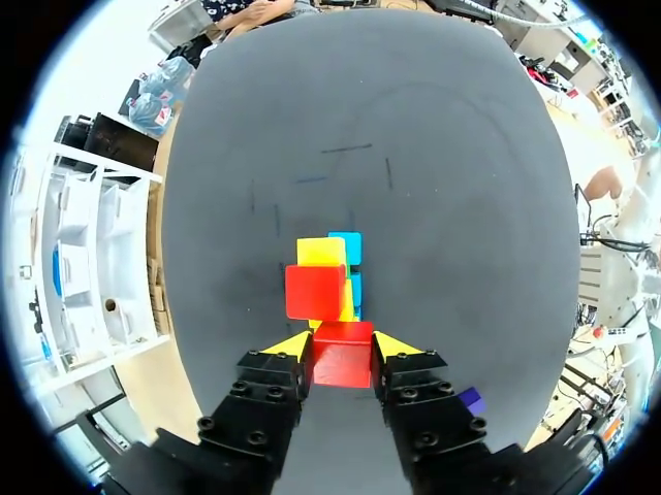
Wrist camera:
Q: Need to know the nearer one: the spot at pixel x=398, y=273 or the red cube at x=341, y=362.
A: Looks like the red cube at x=341, y=362.
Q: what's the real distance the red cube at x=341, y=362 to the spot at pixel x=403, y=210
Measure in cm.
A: Best guess: 17.2 cm.
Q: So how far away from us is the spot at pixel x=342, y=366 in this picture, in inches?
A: Close to 4.0 in.
